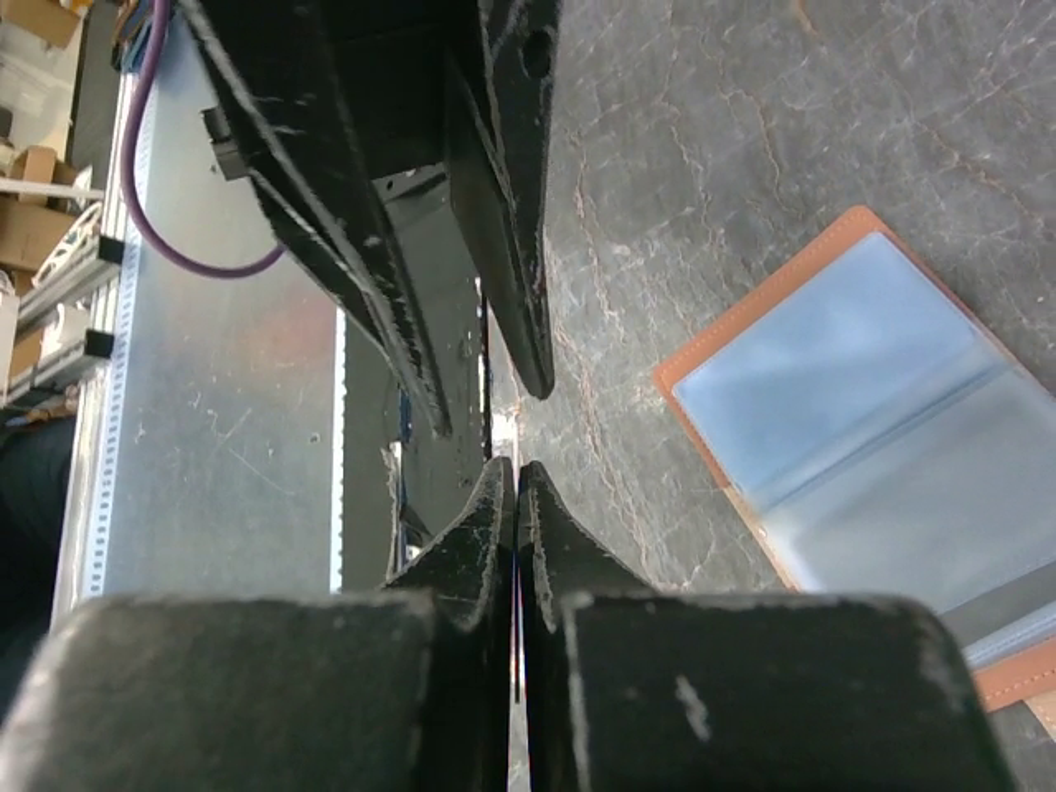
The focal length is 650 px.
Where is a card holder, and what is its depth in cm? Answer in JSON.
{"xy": [870, 429], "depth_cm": 22.1}
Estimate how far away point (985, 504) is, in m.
0.197
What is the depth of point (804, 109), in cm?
26.7
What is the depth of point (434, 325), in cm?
38.0
